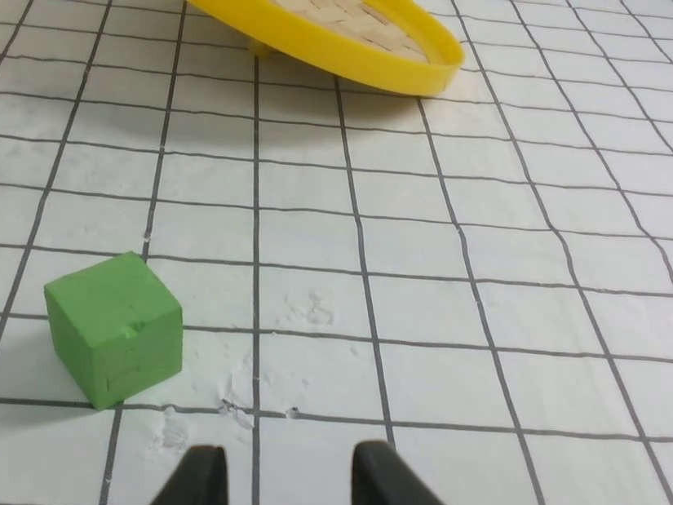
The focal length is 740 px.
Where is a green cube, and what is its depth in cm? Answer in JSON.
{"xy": [114, 308], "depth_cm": 24.1}
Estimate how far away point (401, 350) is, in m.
0.288
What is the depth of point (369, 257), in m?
0.327
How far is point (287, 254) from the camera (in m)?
0.323
